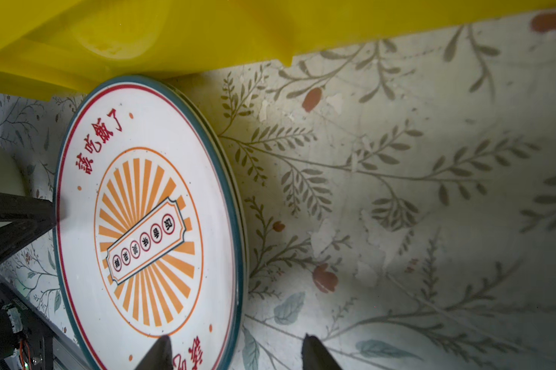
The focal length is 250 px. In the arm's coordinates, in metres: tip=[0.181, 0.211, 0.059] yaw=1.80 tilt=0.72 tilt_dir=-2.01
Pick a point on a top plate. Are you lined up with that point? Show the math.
Top plate: at (150, 252)
Spot straight below the gripper: (288, 304)
Offset right in the picture ≈ -0.097 m
Offset up in the picture ≈ 0.016 m
Picture right, in the arm's axes = (cos(yaw), sin(yaw)) = (cos(1.80), sin(1.80)) = (-0.227, 0.974)
Picture up, in the arm's axes = (-sin(yaw), cos(yaw)) = (-0.974, -0.227)
Move = offset right × picture right + offset up × picture up = -0.097 × (-0.227, 0.974) + 0.016 × (-0.974, -0.227) = (0.006, -0.098) m
Goal = tip + move = (0.181, 0.211) + (0.006, -0.098) = (0.187, 0.113) m
Distance to move = √(0.006² + (-0.098)²) = 0.098 m
Lined up (within 0.02 m)? 0.098 ≥ 0.02, so no
